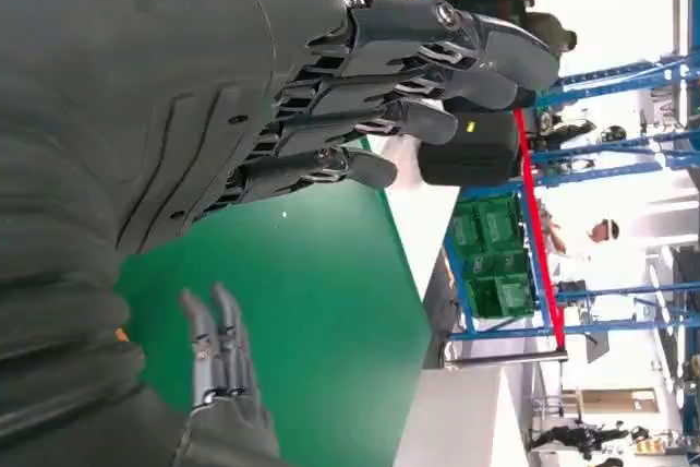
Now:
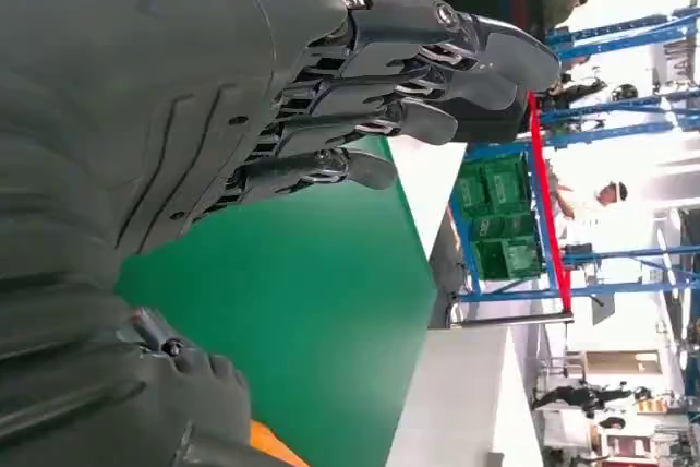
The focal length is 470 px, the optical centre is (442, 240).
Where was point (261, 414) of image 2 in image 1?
hidden
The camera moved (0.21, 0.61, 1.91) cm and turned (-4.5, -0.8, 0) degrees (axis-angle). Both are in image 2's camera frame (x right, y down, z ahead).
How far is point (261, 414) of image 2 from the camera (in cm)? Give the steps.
Same point in image 1: hidden, so can't triangulate
Estimated depth ~ 46.7 cm
